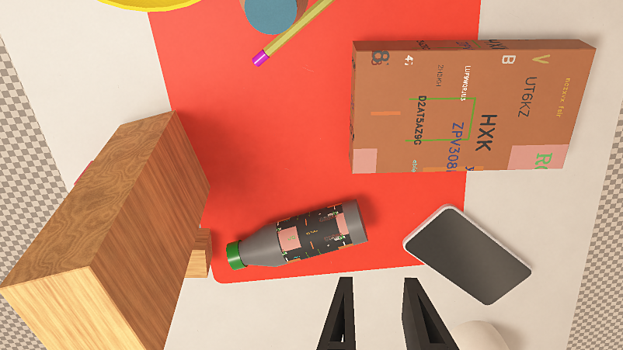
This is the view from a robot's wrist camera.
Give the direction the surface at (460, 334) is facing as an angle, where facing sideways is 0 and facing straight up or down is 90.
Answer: 9°
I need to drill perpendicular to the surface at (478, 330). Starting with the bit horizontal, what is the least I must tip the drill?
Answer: 8°
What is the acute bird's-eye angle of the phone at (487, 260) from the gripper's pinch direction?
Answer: 41°
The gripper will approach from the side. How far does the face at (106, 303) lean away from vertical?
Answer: 89°
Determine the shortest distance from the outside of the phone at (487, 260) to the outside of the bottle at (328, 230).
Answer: 5.2 centimetres
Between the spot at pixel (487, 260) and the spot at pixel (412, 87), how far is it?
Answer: 25.3 centimetres
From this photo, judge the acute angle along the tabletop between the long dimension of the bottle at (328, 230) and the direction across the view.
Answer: 18°
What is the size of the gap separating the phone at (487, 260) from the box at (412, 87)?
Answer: 5.9 centimetres
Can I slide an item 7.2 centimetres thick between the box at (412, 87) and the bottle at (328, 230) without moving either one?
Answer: No
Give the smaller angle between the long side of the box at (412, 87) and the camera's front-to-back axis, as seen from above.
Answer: 88°
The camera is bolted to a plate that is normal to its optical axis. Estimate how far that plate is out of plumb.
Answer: 59°
